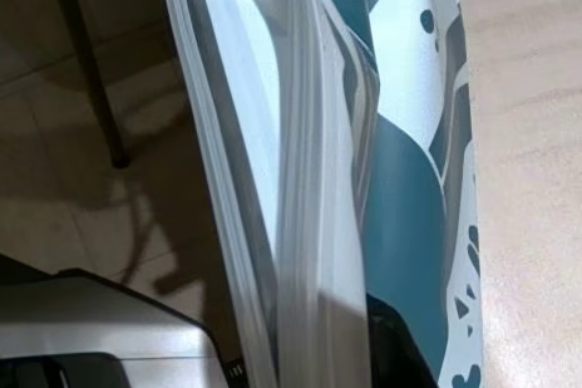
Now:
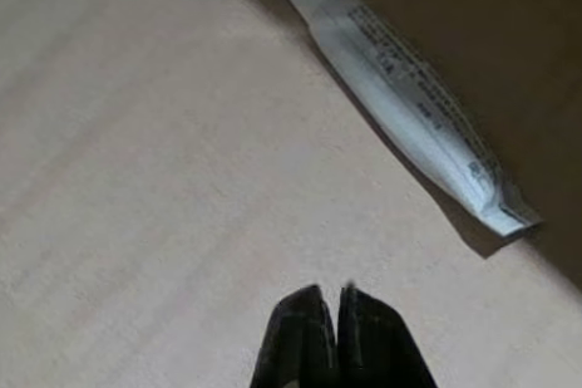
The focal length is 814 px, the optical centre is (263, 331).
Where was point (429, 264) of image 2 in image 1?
out of view
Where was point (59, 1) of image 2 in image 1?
out of view
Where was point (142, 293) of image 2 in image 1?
out of view
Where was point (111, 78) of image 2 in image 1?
out of view
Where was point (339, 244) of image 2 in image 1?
out of view
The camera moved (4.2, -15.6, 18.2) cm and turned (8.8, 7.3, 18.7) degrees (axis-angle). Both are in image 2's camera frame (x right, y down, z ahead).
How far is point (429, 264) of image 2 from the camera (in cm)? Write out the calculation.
Match in image 1: out of view, so can't triangulate
Estimated depth ≈ 15.8 cm
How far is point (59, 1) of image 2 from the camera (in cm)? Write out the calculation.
Match in image 1: out of view, so can't triangulate
Estimated depth ≈ 17.9 cm
